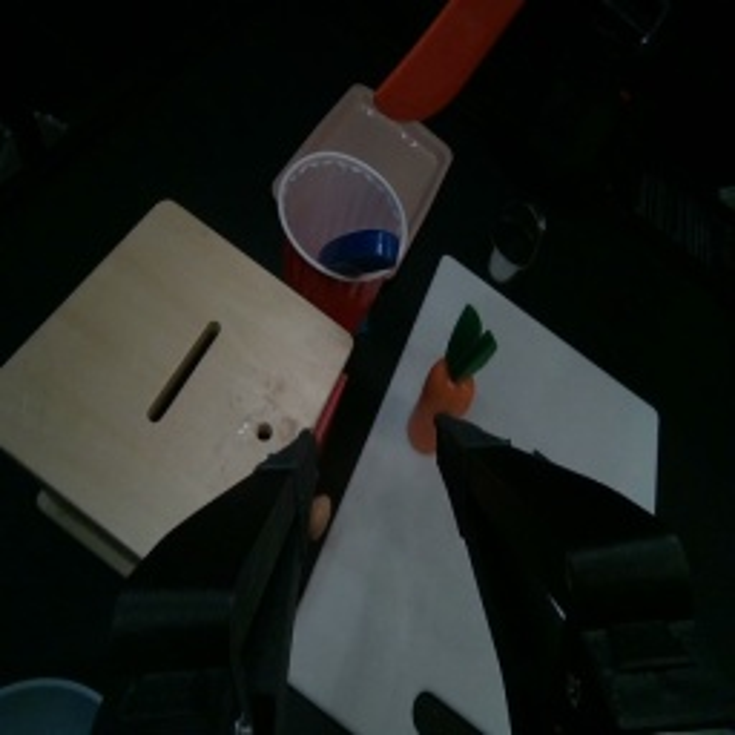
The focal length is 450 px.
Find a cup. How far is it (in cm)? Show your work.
Position in the image: (518, 236)
Endpoints: (490, 235), (534, 249)
Size in the image = sqrt((534 - 490)**2 + (249 - 235)**2) = 46 px
Real size ~ 4.9 cm
Distance from the camera = focal length * real size / size in the image = 450 * 4.9 / 46 = 47.9 cm
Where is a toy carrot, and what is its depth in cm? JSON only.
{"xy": [449, 380], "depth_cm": 33.5}
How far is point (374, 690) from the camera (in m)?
0.32
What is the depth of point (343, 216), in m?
0.39
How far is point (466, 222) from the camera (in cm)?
54.1
